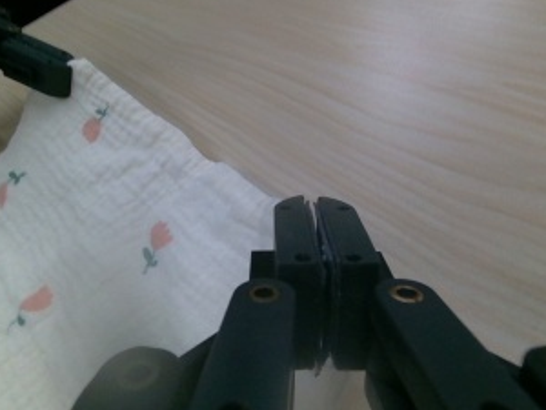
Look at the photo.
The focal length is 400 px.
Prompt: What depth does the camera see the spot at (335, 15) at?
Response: Around 305 millimeters.

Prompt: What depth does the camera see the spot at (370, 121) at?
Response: Around 221 millimeters.

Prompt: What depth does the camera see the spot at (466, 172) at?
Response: Around 184 millimeters.

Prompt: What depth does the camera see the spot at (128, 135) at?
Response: Around 244 millimeters.

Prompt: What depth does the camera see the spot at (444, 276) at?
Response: Around 156 millimeters.

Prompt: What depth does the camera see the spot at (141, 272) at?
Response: Around 193 millimeters.

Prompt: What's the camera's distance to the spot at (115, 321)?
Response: Around 180 millimeters.

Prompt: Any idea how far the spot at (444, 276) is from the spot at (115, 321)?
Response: Around 144 millimeters.

